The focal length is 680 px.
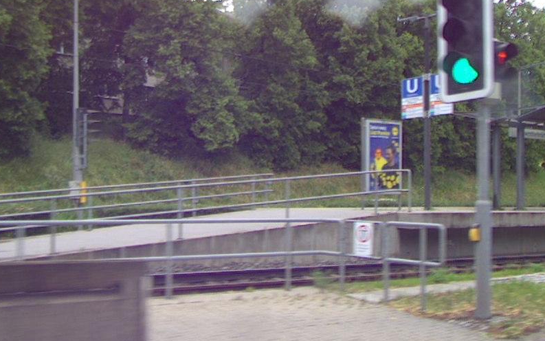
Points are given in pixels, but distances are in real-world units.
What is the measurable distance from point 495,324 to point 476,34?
2950mm

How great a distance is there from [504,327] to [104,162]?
28.7 meters

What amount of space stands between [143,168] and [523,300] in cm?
2737

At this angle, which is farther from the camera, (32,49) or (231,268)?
(32,49)

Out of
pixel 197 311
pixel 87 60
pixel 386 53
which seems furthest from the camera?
pixel 386 53

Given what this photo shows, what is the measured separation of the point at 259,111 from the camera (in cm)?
4123

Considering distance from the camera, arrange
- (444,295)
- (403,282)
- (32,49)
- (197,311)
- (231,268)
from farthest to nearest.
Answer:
(32,49) → (231,268) → (403,282) → (444,295) → (197,311)

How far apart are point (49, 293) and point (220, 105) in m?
32.3

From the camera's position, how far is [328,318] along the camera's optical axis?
7.26 metres

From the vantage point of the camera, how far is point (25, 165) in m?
30.0

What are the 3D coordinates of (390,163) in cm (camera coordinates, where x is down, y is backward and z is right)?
(-15, -1860, 308)

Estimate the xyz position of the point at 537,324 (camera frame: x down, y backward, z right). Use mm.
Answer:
(1555, -7416, 2745)

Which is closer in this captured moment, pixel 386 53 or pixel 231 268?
pixel 231 268

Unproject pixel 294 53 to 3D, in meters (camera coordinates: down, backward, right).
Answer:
(-6.95, -42.80, 1.24)

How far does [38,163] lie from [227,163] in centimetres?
1207

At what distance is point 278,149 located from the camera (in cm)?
4277

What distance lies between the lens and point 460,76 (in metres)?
7.79

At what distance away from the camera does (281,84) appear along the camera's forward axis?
42421mm

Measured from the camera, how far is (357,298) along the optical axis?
27.4ft

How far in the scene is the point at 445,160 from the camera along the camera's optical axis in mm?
53752

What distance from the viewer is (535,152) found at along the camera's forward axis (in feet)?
203

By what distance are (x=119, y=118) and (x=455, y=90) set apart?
38667mm
